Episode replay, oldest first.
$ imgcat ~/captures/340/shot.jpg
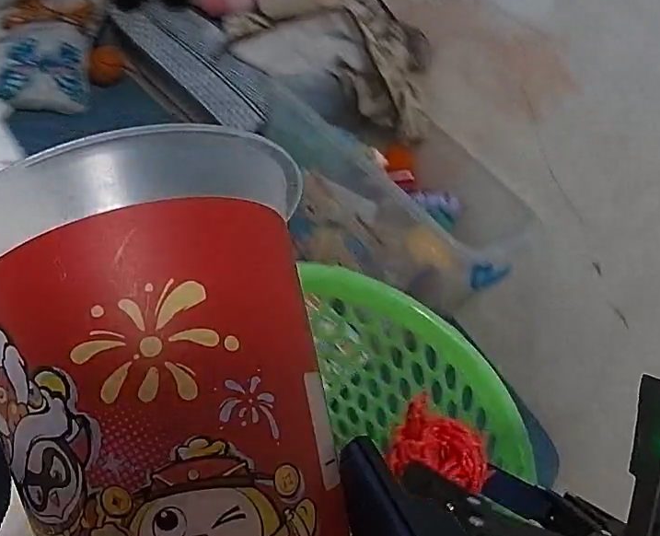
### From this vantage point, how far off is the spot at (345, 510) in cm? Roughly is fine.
approx. 10 cm

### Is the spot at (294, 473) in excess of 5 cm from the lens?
yes

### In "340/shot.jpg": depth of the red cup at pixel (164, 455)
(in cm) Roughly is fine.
approx. 8 cm

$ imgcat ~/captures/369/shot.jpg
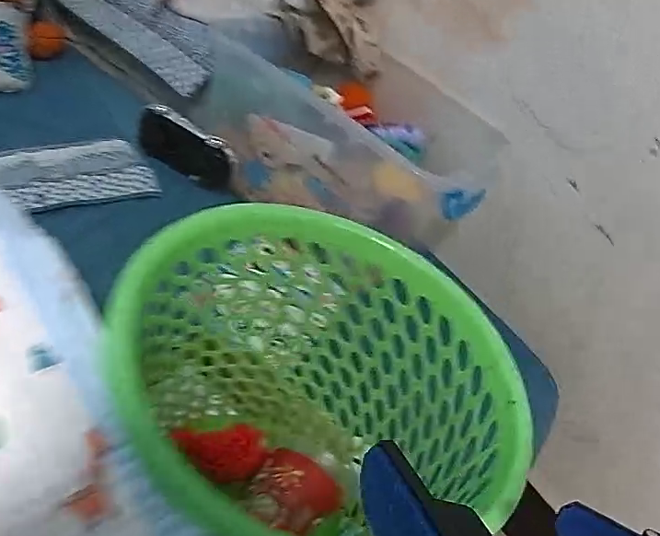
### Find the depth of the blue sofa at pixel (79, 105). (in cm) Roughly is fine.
approx. 96 cm

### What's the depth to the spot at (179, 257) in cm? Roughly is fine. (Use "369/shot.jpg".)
approx. 35 cm

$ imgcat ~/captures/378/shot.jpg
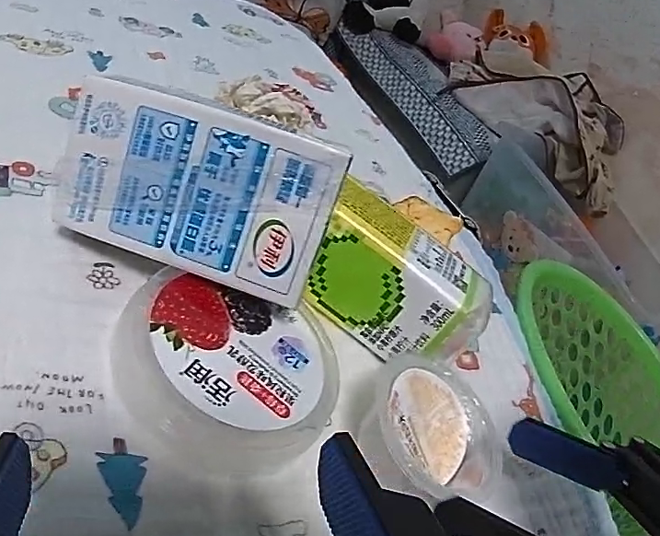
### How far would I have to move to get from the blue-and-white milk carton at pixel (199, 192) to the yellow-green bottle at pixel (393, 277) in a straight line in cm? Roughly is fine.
approx. 9 cm

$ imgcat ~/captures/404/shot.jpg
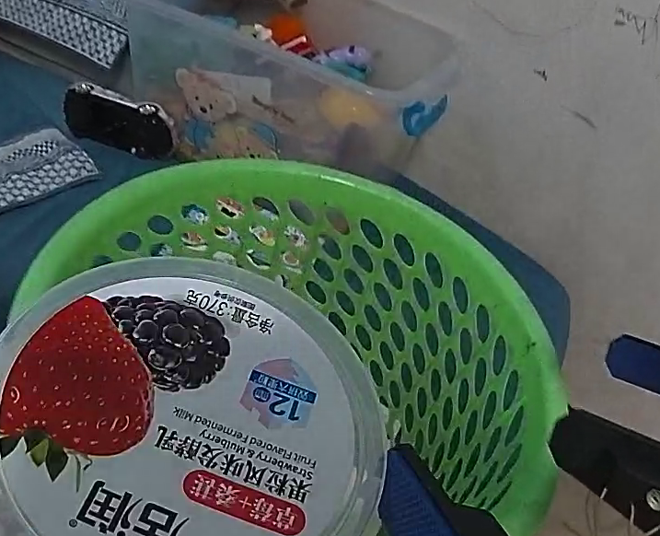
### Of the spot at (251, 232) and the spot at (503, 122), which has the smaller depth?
the spot at (251, 232)

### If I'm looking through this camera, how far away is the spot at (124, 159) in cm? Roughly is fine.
approx. 78 cm

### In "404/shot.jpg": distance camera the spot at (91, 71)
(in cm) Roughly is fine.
approx. 85 cm

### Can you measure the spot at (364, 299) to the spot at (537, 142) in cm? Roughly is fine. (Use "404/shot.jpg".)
approx. 57 cm

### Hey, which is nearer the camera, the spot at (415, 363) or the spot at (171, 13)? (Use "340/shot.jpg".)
the spot at (415, 363)

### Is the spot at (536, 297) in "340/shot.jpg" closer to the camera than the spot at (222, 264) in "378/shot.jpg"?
no

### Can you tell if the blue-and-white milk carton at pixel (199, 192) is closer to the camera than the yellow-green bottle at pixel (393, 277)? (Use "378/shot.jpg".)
yes

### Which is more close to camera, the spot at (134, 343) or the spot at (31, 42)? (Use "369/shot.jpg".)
the spot at (134, 343)

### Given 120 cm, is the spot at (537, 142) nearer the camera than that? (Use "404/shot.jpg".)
yes

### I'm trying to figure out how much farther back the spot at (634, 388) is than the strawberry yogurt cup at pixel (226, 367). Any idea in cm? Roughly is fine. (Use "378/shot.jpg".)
approx. 32 cm

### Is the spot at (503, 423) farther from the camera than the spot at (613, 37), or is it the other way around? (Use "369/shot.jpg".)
the spot at (613, 37)

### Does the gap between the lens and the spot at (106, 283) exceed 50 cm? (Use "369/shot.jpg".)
yes

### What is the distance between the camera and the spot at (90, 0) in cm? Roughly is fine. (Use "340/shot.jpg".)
approx. 107 cm

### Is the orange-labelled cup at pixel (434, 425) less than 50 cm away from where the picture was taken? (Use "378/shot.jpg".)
yes

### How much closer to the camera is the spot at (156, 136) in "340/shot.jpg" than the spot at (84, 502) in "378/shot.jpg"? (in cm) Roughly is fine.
7 cm

